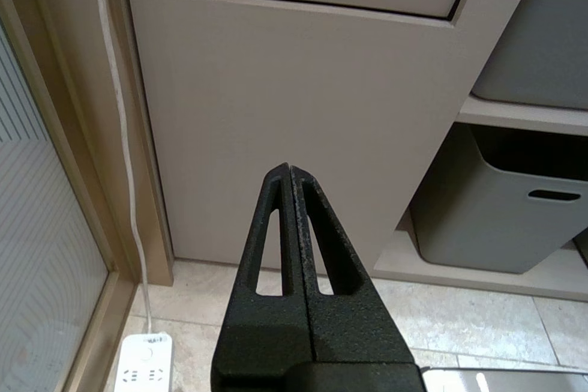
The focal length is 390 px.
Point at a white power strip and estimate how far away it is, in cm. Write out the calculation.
Position in the image: (144, 367)
Endpoints: (118, 363), (171, 365)
Apparent span = sqrt((171 - 118)**2 + (365 - 363)**2) = 53 px
True span ~ 9.4 cm
Distance from the camera = focal length * true span / apparent span = 390 * 9.4 / 53 = 69.2 cm
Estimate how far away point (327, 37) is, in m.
0.442
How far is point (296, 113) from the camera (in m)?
0.532
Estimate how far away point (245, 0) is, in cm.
42.7
